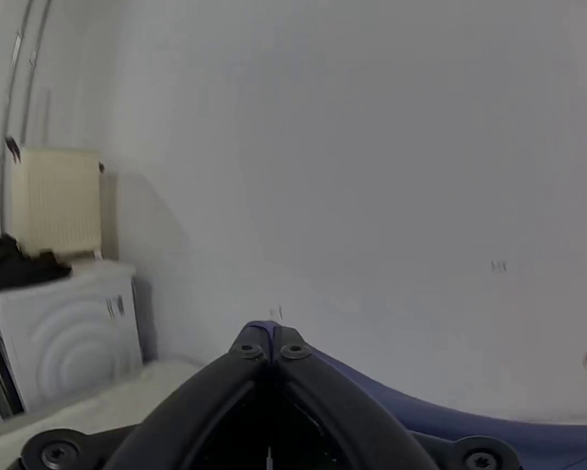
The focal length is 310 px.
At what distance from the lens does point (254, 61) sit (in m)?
0.906

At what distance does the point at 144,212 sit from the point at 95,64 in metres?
1.034

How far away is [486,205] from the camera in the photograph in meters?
0.678

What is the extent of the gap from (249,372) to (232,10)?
1217 mm

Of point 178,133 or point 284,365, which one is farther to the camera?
point 178,133

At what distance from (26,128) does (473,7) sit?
2.117m

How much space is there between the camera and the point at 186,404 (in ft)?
0.217

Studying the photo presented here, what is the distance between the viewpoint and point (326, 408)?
2.70 inches

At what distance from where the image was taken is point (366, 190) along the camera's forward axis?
31.89 inches

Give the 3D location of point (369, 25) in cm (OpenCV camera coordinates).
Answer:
(22.9, -58.7, 72.8)

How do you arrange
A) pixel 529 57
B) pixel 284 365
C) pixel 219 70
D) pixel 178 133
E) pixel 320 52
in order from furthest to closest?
pixel 178 133 > pixel 219 70 > pixel 320 52 > pixel 529 57 > pixel 284 365

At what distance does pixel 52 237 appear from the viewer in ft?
3.268

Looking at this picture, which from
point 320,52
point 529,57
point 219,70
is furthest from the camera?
point 219,70

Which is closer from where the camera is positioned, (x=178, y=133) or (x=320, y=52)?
(x=320, y=52)

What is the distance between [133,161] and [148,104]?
26.8cm

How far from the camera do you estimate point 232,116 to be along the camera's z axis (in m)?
0.968

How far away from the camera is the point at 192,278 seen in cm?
113.4

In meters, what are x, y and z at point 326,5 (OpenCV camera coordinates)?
(0.113, -0.699, 0.771)

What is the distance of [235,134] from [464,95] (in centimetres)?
70.7

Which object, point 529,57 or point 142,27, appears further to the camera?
point 142,27

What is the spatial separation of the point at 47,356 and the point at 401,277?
113.4cm

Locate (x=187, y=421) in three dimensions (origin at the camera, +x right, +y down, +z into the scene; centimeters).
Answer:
(-2.3, 4.3, 6.1)

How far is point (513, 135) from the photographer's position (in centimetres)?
61.9
